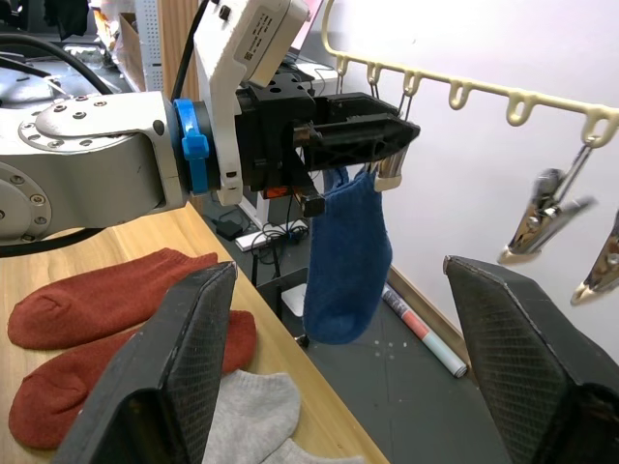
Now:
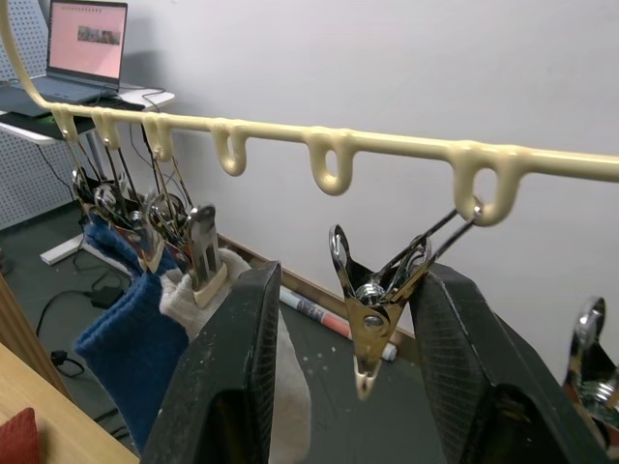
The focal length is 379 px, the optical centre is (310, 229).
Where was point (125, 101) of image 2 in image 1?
[300, 70]
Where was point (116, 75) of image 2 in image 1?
[299, 47]
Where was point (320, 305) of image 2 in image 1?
[405, 301]
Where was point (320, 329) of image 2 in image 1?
[399, 322]
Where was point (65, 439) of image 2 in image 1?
hidden
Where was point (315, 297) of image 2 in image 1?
[403, 292]
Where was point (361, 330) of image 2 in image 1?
moved
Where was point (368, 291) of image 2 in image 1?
moved
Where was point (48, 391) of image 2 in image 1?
[221, 251]
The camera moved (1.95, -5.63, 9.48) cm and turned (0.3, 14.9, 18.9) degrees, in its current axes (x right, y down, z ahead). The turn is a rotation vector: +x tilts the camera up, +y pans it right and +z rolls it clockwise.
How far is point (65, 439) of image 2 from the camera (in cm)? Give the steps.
In image 1: hidden, so can't triangulate
Depth ≈ 28.8 cm
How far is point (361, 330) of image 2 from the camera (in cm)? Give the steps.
In image 1: it moved, so can't triangulate
Depth ≈ 10.2 cm
